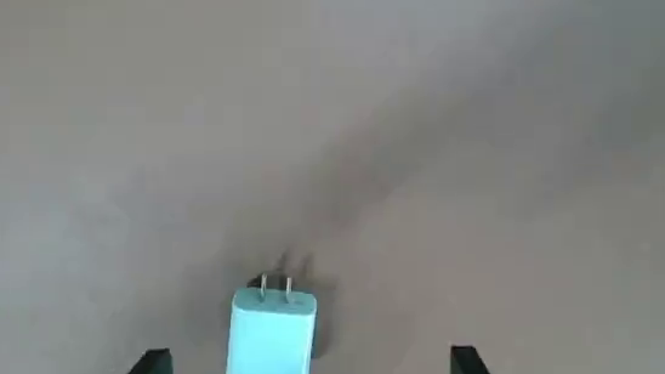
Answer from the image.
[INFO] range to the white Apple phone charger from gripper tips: 8 cm.
